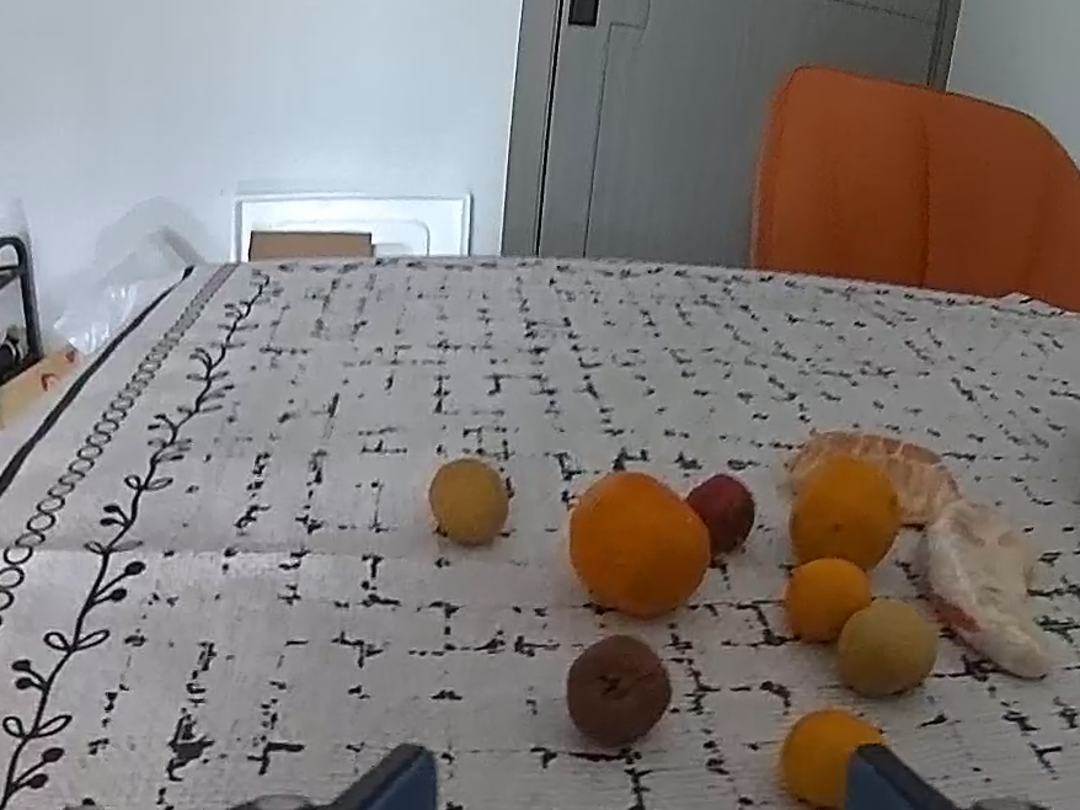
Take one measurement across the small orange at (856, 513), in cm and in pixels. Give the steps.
Actual size ≈ 3.4 cm
Edge pixels: (794, 506), (899, 518)
Size in the image = √((899 − 794)² + (518 − 506)²) = 106 px
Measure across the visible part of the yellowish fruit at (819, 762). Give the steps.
Actual size ≈ 2.3 cm
Edge pixels: (797, 798), (850, 715)
Size in the image = √((850 − 797)² + (798 − 715)²) = 98 px
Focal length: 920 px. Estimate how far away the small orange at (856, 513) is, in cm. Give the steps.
Distance = focal length × actual size ÷ size in the image = 920 × 3.4 ÷ 106 = 29.5 cm
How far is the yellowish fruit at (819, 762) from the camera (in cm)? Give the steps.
Distance = focal length × actual size ÷ size in the image = 920 × 2.3 ÷ 98 = 21.6 cm
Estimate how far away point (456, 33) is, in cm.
150.5
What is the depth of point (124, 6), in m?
1.307
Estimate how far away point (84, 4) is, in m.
1.278
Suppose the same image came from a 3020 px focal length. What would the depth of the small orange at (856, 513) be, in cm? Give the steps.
Distance = focal length × actual size ÷ size in the image = 3020 × 3.4 ÷ 106 = 96.9 cm
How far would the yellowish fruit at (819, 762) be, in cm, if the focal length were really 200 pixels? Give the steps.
Distance = focal length × actual size ÷ size in the image = 200 × 2.3 ÷ 98 = 4.7 cm
